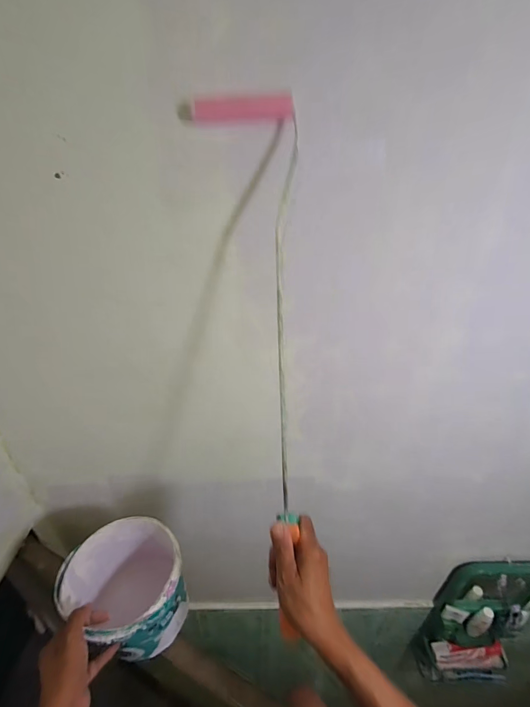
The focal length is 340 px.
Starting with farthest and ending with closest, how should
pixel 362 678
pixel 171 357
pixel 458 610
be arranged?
pixel 458 610, pixel 171 357, pixel 362 678

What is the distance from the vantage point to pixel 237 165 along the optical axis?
16.08 inches

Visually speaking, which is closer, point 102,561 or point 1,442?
point 102,561

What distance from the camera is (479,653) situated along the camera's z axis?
0.988m

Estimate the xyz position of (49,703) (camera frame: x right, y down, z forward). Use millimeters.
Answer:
(-221, 360, 330)

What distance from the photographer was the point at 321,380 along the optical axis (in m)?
0.561

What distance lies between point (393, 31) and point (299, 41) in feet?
0.312

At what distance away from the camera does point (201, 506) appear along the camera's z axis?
745 mm

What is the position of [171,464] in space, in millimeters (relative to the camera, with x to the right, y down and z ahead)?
(-190, 230, 685)

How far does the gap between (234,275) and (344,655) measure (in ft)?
1.469

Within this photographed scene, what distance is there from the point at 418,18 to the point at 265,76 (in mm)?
159

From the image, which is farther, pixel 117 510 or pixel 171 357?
pixel 117 510

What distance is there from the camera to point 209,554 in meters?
0.789

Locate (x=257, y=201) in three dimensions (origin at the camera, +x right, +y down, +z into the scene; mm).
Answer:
(-9, -185, 429)

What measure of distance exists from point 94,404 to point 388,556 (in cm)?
82.2

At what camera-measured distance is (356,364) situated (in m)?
0.568

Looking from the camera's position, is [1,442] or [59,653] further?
[1,442]

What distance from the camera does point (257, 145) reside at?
1.309 ft

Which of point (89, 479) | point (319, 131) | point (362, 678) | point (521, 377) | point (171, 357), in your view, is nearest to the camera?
point (362, 678)

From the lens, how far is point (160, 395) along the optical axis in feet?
1.971

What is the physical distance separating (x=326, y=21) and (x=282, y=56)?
50 millimetres

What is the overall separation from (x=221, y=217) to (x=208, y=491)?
1.833 feet

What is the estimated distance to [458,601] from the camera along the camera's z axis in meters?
0.957
